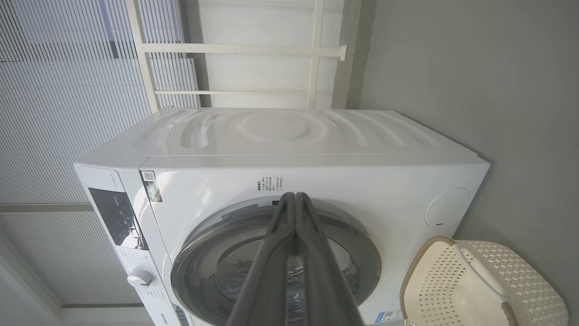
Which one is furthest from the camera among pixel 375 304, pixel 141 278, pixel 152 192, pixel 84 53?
pixel 84 53

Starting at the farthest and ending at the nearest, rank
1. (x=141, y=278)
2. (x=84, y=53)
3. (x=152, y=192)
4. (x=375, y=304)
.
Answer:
(x=84, y=53) > (x=375, y=304) > (x=141, y=278) > (x=152, y=192)

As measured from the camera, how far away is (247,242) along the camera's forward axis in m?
0.461

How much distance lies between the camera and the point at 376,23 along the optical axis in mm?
940

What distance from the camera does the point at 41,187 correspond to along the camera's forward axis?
144.2 cm

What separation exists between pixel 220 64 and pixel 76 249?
1843mm

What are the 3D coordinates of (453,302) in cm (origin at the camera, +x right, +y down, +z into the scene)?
(42.6, 31.1, 55.1)

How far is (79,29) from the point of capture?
107.7 centimetres

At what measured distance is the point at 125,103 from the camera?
1257 millimetres

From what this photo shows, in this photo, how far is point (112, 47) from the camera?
1124 mm

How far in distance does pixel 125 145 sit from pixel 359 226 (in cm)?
53.1

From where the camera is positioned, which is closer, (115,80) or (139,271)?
(139,271)

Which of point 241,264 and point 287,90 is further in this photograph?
point 287,90

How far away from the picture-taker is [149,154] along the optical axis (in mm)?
440

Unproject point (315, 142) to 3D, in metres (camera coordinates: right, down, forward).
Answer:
(0.063, -0.090, 0.516)

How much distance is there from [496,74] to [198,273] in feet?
2.494

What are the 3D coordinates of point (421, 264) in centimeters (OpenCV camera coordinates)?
(30.9, 19.1, 50.4)

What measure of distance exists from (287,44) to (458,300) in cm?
130.0

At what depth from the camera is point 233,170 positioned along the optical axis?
0.399 metres

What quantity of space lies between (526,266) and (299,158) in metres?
0.443

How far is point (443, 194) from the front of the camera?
0.466m

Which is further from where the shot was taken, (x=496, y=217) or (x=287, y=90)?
(x=287, y=90)

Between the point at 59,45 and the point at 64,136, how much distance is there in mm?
521
